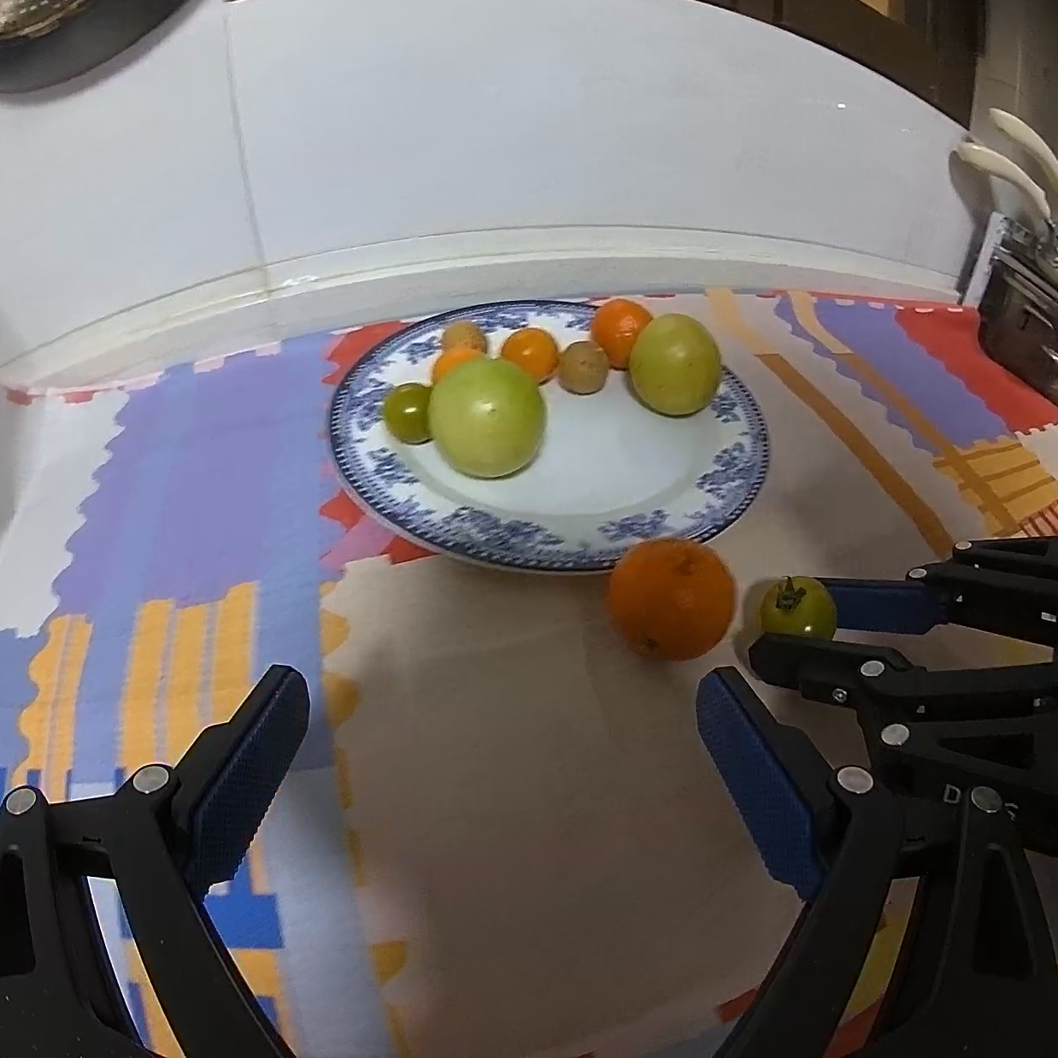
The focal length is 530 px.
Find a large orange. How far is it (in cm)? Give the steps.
Position in the image: (672, 599)
Endpoints: (662, 659), (679, 539)
Size in the image = sqrt((679 - 662)**2 + (659 - 539)**2) = 121 px
Actual size ~ 3.8 cm
Depth = focal length * actual size / size in the image = 530 * 3.8 / 121 = 16.6 cm
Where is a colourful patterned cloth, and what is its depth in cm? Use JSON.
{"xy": [167, 503], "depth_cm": 22.5}
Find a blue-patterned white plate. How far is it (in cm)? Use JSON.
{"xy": [680, 495], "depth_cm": 21.5}
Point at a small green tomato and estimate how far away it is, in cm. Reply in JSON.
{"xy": [797, 608], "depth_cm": 15.1}
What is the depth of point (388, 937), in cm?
11.1
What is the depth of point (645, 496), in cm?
22.0
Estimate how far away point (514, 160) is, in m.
0.273
